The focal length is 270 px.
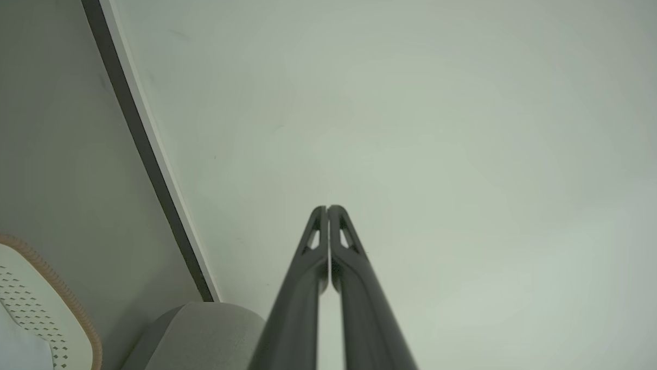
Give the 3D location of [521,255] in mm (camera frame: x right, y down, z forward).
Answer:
(587, 213, 789)

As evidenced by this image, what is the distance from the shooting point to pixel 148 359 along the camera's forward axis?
55.8 cm

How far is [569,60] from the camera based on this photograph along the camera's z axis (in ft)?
1.785

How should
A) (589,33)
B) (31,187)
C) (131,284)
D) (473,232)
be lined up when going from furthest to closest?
(473,232)
(131,284)
(589,33)
(31,187)

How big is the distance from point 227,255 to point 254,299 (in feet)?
0.705

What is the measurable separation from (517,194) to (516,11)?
43.1 cm

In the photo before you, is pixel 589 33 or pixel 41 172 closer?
pixel 41 172

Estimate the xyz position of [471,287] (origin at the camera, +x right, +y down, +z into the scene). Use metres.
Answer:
(0.472, 0.338, 0.860)

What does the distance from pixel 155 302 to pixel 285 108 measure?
2.092ft

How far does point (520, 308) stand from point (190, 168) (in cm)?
116.3

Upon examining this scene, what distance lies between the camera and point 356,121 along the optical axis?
62.0cm

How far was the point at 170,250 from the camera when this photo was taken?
780 millimetres

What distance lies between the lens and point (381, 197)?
714 millimetres

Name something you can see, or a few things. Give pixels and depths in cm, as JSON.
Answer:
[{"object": "seat", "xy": [202, 333], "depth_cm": 60.5}]

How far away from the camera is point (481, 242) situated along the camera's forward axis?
2.536 feet

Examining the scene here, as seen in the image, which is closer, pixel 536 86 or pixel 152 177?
pixel 536 86

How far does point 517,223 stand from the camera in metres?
0.737

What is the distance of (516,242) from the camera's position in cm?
76.7
